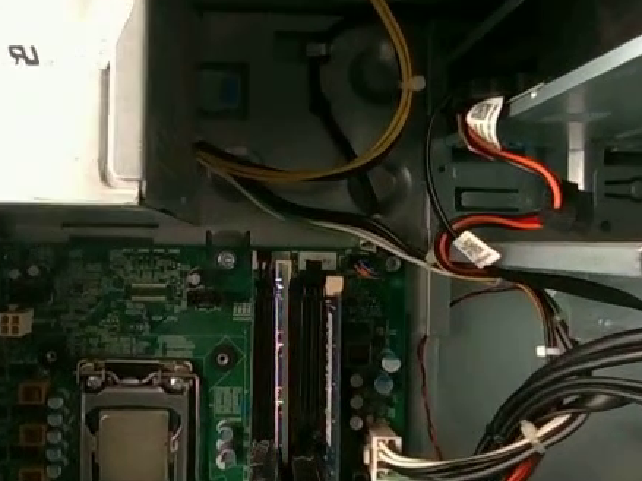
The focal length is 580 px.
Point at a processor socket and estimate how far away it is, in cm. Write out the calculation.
Location: (138, 404)
Opposite edges: (81, 435), (190, 435)
Span in pixels = 190 - 81 = 109 px
Real span: about 4.7 cm
Distance = focal length * real span / span in pixels = 580 * 4.7 / 109 = 25.0 cm
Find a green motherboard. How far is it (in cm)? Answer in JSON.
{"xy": [53, 389], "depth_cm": 25.1}
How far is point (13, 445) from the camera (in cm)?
25.1
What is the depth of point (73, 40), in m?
0.113
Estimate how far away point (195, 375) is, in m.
0.251
